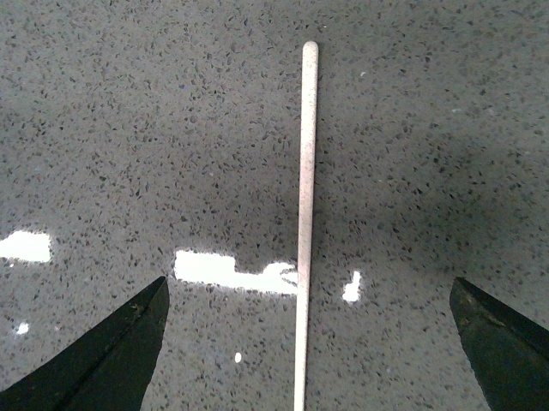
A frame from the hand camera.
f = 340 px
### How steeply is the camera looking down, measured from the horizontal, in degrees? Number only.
81

